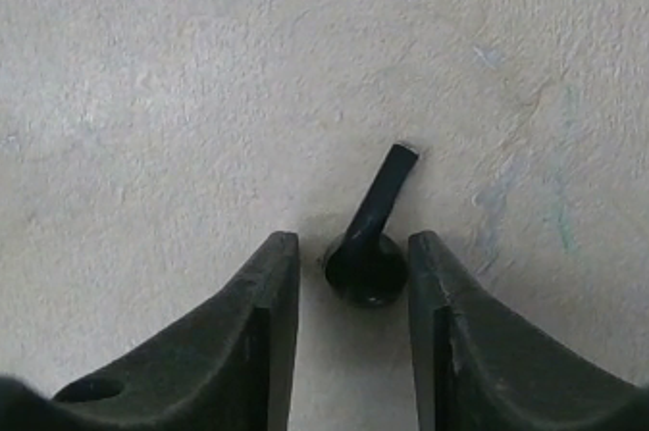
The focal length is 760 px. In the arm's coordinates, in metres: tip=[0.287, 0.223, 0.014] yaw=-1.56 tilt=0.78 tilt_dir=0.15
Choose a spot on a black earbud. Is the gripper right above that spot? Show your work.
Black earbud: at (366, 266)
Going straight down, the gripper lands at: (355, 247)
Gap right in the picture ≈ 0.002 m
Gap up in the picture ≈ -0.004 m
Picture right, in the arm's axes = (cos(yaw), sin(yaw)) = (cos(-1.56), sin(-1.56)) = (0.011, -1.000)
Picture up, in the arm's axes = (-sin(yaw), cos(yaw)) = (1.000, 0.011)
Move = gap right × picture right + gap up × picture up = 0.002 × (0.011, -1.000) + (-0.004) × (1.000, 0.011) = (-0.004, -0.002) m
Goal = tip + move = (0.287, 0.223) + (-0.004, -0.002) = (0.283, 0.221) m
Distance to move = √((-0.004)² + (-0.002)²) = 0.004 m
Lined up (within 0.02 m)? 0.004 < 0.02, so yes
